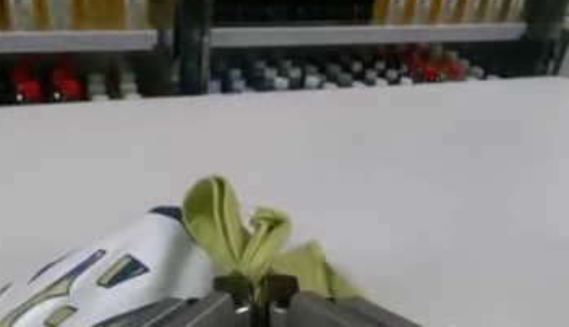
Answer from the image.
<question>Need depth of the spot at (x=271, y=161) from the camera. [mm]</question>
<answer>515</answer>
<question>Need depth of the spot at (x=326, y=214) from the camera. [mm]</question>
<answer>450</answer>
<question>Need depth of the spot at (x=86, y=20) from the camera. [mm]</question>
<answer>1018</answer>
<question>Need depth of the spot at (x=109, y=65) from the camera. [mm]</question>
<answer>1253</answer>
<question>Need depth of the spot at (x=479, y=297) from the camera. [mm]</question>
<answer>391</answer>
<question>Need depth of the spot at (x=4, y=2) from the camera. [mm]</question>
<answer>948</answer>
